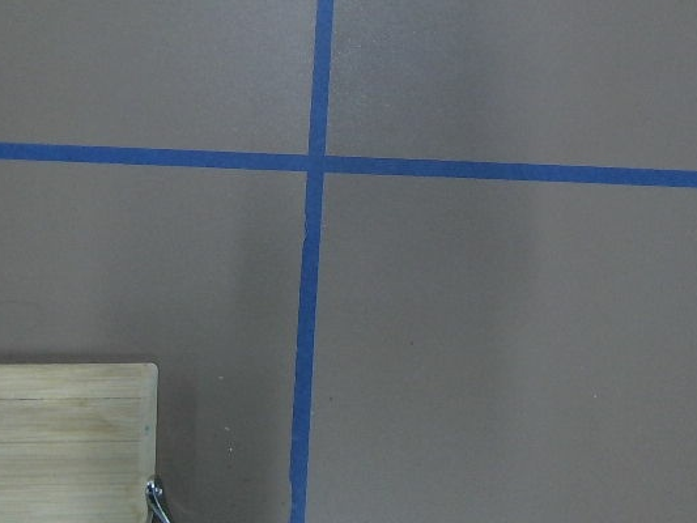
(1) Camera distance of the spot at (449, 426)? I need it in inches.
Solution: I'd say 13.6 in.
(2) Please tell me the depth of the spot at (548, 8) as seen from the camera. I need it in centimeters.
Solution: Maybe 38.1 cm.
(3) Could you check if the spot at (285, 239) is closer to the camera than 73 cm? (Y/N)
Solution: Y.
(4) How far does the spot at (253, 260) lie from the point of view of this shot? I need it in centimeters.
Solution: The camera is 35.6 cm from the spot at (253, 260).
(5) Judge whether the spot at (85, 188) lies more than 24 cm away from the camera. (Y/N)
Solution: Y.
